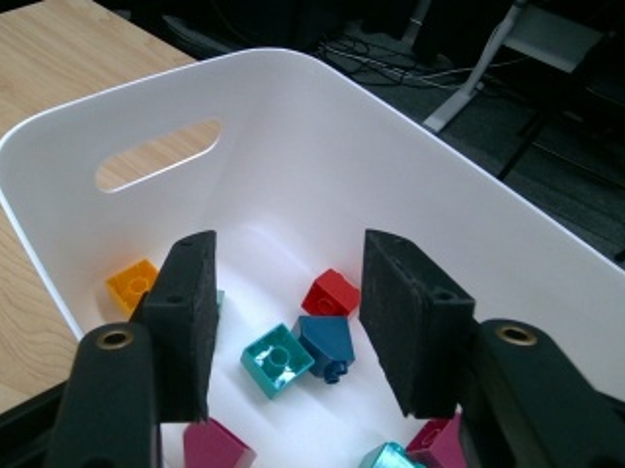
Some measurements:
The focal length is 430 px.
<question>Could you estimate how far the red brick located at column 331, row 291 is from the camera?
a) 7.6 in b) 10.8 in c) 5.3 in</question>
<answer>b)</answer>
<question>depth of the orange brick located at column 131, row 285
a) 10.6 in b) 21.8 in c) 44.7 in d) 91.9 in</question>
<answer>a)</answer>
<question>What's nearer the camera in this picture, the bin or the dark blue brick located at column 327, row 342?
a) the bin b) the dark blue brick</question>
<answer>a)</answer>
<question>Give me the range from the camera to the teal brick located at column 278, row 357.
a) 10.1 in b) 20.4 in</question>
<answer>a)</answer>
